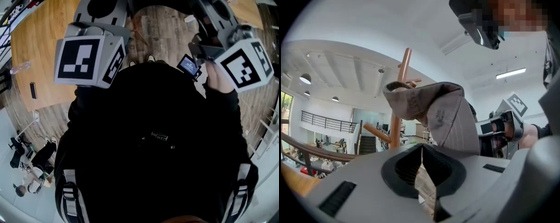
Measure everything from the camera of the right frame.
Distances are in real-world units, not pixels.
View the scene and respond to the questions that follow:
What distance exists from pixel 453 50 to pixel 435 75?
1.24m

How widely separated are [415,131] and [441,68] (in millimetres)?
5969

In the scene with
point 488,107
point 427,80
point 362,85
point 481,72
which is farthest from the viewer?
point 362,85

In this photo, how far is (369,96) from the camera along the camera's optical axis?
5.19 metres

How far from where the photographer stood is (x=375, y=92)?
4.92 m

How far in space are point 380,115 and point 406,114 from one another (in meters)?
7.34

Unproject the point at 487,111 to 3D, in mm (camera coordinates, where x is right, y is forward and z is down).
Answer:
(3320, 2650, 41)

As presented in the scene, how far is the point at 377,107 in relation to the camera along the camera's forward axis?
5.73 m

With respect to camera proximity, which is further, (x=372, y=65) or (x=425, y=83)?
(x=372, y=65)

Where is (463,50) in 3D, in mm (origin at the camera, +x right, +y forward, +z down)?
(1306, 1487, -1873)

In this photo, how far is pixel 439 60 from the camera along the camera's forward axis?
1542mm

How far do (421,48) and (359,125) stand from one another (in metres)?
6.00

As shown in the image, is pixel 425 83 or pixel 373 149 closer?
pixel 425 83

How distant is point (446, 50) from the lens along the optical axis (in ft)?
5.19

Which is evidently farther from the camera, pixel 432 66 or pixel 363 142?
pixel 363 142

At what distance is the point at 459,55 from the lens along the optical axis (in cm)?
170.4

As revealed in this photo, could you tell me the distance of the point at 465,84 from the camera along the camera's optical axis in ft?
8.50

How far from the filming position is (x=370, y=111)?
5.78 meters

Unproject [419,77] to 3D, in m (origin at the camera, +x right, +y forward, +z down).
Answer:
(-0.024, 1.186, -0.612)

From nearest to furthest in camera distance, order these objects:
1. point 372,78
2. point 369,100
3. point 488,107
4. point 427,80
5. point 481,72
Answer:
point 427,80, point 481,72, point 488,107, point 372,78, point 369,100

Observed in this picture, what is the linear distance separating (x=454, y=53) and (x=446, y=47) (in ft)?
1.27

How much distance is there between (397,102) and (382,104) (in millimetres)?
6820

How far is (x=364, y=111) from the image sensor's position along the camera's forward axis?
546.3 centimetres
